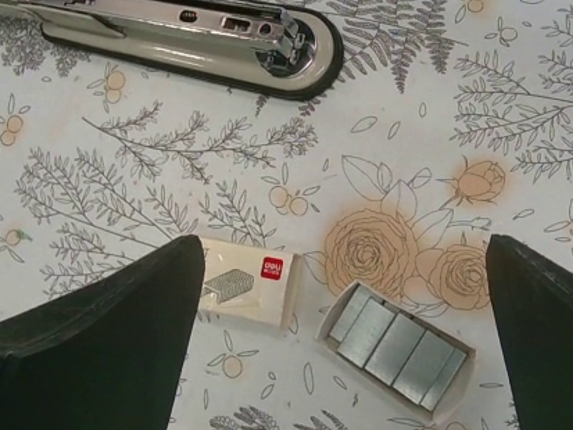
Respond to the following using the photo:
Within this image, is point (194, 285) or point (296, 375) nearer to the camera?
point (194, 285)

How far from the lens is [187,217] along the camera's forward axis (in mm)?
259

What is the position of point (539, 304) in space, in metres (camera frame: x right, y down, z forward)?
(0.050, 0.018, 0.105)

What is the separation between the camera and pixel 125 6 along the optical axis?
24.7 centimetres

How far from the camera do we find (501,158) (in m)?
0.216

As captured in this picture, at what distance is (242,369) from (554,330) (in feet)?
0.554

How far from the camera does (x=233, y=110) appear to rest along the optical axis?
0.256m

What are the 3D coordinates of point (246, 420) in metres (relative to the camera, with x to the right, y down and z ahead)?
(-0.017, 0.088, 0.243)

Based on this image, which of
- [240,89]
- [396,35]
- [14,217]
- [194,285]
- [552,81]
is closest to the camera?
[194,285]

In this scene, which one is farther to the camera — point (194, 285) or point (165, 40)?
point (165, 40)

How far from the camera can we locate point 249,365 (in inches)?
9.61

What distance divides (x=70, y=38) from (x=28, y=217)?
9.1cm

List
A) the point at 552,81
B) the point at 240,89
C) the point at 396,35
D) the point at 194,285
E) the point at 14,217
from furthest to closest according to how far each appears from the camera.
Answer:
1. the point at 14,217
2. the point at 240,89
3. the point at 396,35
4. the point at 552,81
5. the point at 194,285

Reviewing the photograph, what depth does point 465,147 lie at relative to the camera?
0.724ft

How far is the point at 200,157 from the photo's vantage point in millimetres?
259

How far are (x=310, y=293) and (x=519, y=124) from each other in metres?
0.114

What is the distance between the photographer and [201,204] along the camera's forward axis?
0.843 ft

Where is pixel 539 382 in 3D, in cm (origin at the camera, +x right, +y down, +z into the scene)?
(5.0, 3.3, 10.6)

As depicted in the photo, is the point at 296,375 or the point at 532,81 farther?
the point at 296,375

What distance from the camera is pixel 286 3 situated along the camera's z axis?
0.824 ft

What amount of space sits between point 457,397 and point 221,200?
13.1 centimetres

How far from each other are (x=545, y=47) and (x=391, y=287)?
119mm
